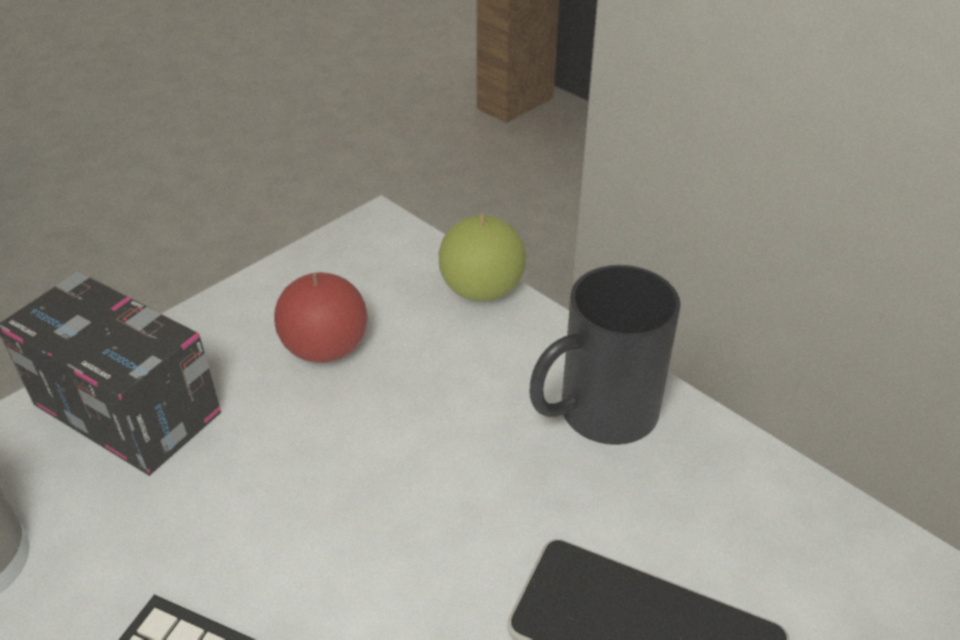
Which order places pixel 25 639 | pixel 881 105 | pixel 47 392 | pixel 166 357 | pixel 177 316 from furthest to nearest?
pixel 881 105 → pixel 177 316 → pixel 47 392 → pixel 166 357 → pixel 25 639

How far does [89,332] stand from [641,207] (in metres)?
0.686

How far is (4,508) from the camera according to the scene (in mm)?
567

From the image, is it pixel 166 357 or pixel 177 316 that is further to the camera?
pixel 177 316

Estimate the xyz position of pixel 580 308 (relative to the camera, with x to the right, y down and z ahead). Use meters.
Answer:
(0.071, -0.008, 0.653)

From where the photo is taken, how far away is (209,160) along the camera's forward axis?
2.624m

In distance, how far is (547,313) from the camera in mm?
768

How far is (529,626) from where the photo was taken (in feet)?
1.807

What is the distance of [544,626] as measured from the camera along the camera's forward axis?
55.1 centimetres

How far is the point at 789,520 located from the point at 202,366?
0.412m

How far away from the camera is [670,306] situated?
2.075 feet

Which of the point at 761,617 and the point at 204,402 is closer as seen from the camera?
the point at 761,617

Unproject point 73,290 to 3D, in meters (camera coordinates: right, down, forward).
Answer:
(-0.290, -0.021, 0.663)

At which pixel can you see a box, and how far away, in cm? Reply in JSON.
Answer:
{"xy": [113, 370], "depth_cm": 60.4}

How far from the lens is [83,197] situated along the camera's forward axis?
2490 mm

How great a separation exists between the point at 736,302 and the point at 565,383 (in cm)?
48.9

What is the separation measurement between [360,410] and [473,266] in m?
0.145

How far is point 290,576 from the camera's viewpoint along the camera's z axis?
585mm
